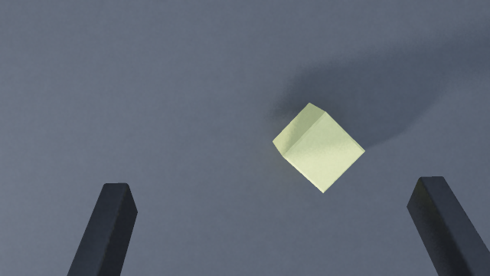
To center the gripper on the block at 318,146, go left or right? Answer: Right!
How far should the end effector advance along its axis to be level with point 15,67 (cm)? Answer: Estimated 4.3 centimetres.
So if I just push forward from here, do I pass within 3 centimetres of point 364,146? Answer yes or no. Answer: no
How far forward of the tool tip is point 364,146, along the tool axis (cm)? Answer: Roughly 4.0 centimetres.
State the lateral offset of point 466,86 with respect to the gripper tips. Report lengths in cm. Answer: Looks like 8.6 centimetres right.
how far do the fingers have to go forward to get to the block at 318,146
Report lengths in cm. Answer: Around 2.1 centimetres to go.
